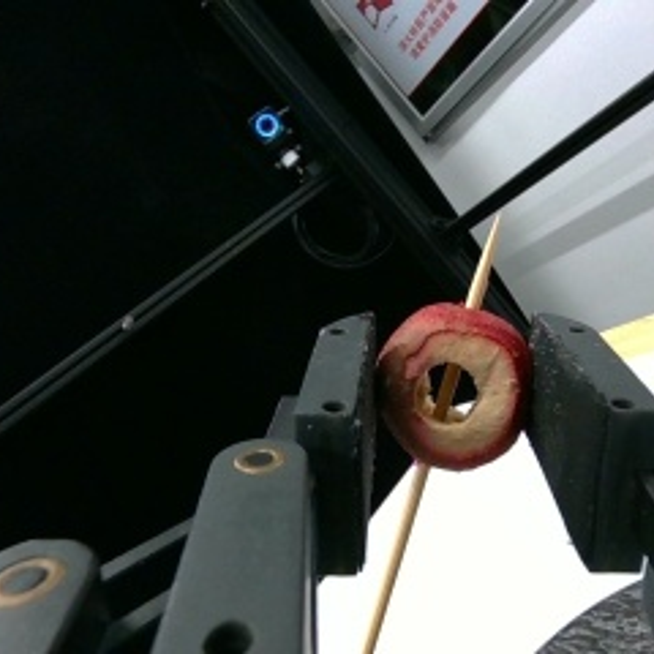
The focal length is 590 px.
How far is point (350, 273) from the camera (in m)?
1.534
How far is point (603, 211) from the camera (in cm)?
154.4
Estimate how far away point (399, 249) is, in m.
1.603
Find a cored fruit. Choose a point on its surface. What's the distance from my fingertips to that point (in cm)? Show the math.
Where the fingertips would meet: at (451, 361), depth ~ 11.2 cm
Cored fruit: at (456, 333), depth ~ 9.0 cm
Ahead = object depth - fingertip depth = 9.0 - 11.2 = -2.2 cm
Right of the fingertips ~ -0.1 cm
Down from the fingertips ~ -0.5 cm
Straight-line distance = sqrt(ahead**2 + right**2 + down**2) = sqrt((-2.2)**2 + (-0.1)**2 + (-0.5)**2) = 2.3 cm
